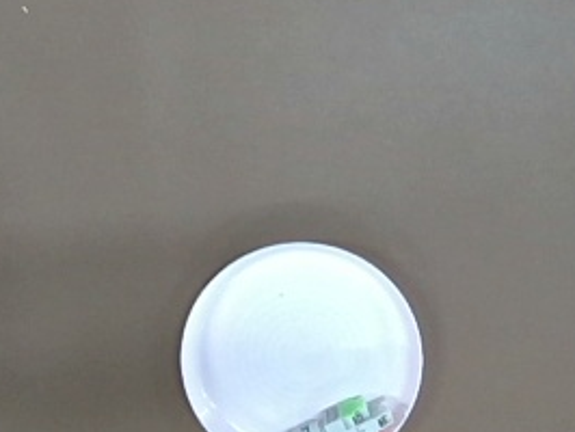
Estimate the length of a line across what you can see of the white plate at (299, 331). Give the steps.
Real size ≈ 18.5 cm
Edges: (182, 359), (422, 359)
Size in pixels = 422 - 182 = 240 px
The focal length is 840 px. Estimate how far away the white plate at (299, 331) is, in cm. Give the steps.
Distance from the camera = focal length · real size / size in pixels = 840 · 18.5 / 240 = 64.8 cm
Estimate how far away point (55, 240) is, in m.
0.650
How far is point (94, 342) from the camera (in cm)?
66.2
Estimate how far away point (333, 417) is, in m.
0.647
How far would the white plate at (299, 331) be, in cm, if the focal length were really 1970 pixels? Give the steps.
Distance from the camera = focal length · real size / size in pixels = 1970 · 18.5 / 240 = 151.9 cm
